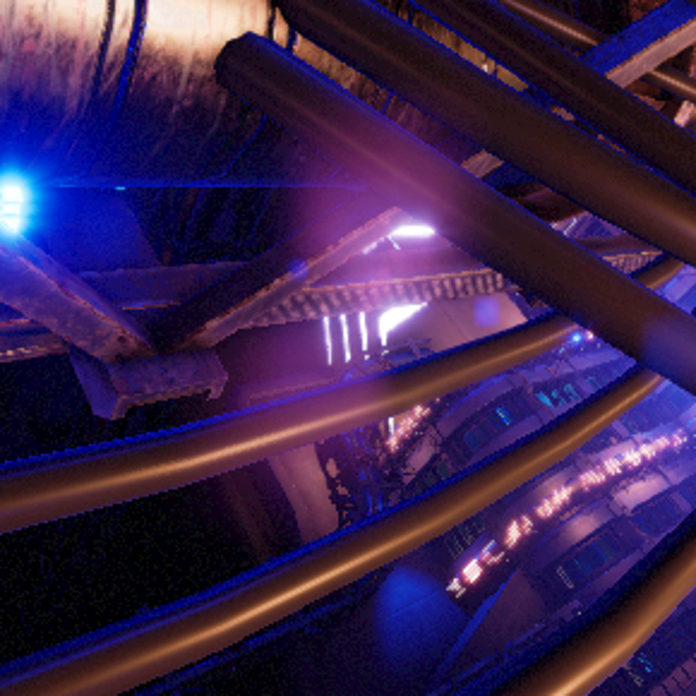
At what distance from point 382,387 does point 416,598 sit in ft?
129

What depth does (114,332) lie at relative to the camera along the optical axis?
233cm

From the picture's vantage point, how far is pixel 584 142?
2.19 metres

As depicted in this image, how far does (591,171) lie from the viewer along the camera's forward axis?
219cm

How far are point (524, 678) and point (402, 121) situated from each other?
194 cm

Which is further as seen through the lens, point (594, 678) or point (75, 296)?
point (75, 296)

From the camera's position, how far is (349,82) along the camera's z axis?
2.50 m

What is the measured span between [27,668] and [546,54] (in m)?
1.71

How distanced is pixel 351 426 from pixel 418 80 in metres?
1.00

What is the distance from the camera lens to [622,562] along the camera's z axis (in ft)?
114

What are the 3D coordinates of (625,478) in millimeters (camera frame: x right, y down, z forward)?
(14035, 6426, 38641)

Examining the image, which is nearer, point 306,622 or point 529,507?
point 306,622

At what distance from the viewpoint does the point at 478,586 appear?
39659 mm

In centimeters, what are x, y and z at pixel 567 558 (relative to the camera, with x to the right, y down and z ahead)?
(1022, 952, 3583)

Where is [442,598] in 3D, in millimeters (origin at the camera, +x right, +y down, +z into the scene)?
(4959, 12576, 40044)

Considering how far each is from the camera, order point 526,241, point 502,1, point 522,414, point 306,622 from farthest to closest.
point 522,414
point 306,622
point 502,1
point 526,241

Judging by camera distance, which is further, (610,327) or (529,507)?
(529,507)

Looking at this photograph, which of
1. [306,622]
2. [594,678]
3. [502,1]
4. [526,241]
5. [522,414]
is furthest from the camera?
[522,414]

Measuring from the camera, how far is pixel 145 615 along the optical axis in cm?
166

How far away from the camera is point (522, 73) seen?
72.5 inches

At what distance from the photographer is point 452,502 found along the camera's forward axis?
221 cm

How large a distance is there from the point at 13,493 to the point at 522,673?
1.03 metres

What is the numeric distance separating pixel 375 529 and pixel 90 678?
30.3 inches
